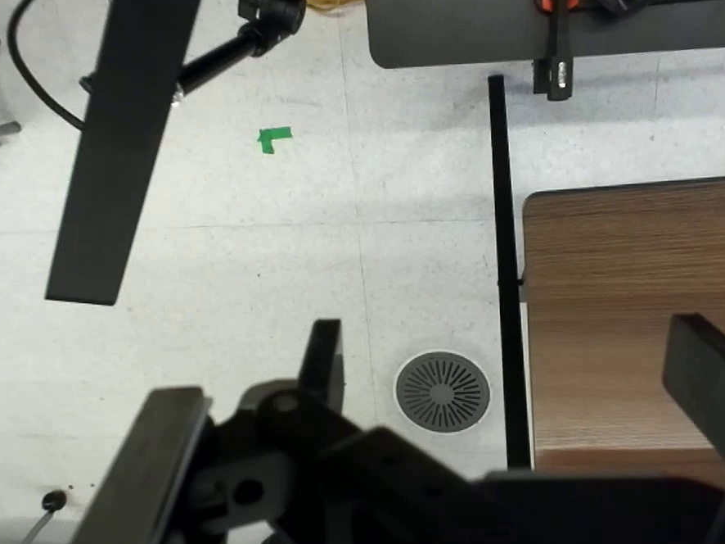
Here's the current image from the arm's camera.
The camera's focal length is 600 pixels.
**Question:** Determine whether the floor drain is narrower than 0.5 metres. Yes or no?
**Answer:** Yes

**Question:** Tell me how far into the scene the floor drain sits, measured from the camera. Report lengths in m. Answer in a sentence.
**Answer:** The z-distance from the camera to the floor drain is 1.6 metres.

